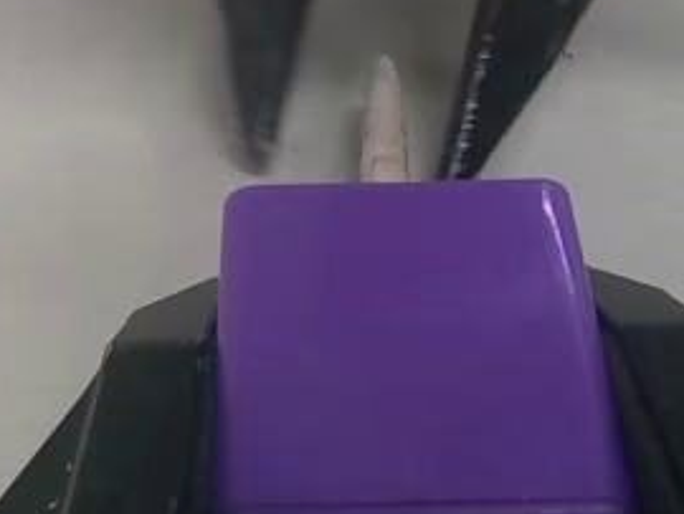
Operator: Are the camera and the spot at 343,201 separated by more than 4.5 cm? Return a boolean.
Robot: true
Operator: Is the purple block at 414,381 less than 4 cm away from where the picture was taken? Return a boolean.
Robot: false
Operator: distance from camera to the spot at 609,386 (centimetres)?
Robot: 7.5 cm
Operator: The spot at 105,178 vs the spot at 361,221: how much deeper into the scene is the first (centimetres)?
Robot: 3.7 cm
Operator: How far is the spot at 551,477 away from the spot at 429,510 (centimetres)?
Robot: 0.9 cm
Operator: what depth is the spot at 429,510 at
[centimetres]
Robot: 6.9 cm
